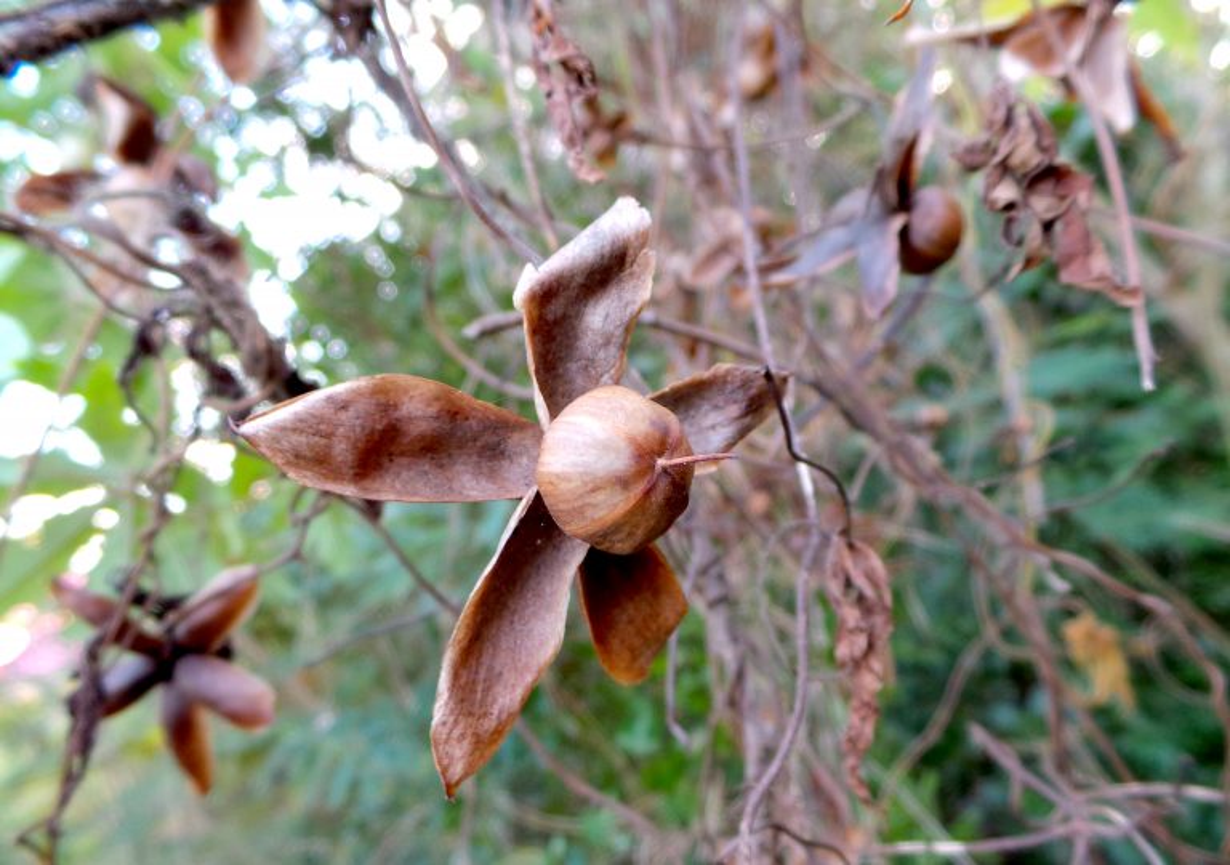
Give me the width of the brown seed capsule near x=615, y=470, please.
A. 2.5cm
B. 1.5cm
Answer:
B. 1.5cm
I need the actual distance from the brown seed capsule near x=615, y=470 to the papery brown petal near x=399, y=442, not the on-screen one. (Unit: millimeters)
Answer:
22mm.
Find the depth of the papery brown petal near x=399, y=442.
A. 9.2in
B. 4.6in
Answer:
B. 4.6in
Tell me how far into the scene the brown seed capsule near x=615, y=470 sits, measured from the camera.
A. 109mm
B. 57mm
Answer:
A. 109mm
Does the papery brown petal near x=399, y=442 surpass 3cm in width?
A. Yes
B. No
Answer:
B. No
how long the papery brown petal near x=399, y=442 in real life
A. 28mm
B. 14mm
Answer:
A. 28mm
